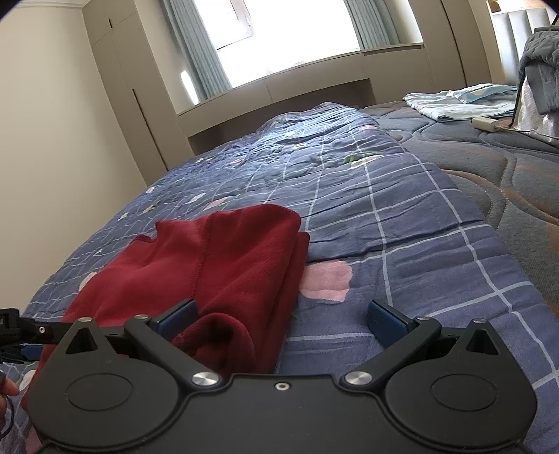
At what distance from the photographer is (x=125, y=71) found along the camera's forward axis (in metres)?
1.473

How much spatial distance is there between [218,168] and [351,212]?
2.075 ft

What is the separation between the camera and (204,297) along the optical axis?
0.160 m

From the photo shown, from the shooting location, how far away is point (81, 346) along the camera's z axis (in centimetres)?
6.5

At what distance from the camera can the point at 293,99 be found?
1653 millimetres

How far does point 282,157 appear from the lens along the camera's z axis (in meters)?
0.546

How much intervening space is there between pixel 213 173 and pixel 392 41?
1997mm

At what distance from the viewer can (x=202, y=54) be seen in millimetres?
1760

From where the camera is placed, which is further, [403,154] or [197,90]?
[197,90]

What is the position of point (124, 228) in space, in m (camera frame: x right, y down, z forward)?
(-0.415, -0.031, 0.594)

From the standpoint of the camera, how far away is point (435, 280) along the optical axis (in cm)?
14.5

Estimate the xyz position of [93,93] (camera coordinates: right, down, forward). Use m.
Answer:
(-1.521, -1.172, 1.421)

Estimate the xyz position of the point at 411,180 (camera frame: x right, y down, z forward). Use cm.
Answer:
(13.7, -6.5, 25.2)

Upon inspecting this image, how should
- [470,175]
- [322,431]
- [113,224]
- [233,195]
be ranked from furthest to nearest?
[113,224] > [233,195] > [470,175] > [322,431]

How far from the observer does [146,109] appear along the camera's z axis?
165.1 centimetres

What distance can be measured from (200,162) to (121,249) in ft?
2.458

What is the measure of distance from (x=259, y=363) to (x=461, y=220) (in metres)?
0.187

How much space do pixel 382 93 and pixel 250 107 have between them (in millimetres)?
912

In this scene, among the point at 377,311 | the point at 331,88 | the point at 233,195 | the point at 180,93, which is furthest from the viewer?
the point at 180,93

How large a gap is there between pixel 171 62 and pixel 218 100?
0.665 metres

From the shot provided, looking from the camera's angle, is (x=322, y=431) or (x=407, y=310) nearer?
(x=322, y=431)

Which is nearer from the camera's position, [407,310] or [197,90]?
[407,310]

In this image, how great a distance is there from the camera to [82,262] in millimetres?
512
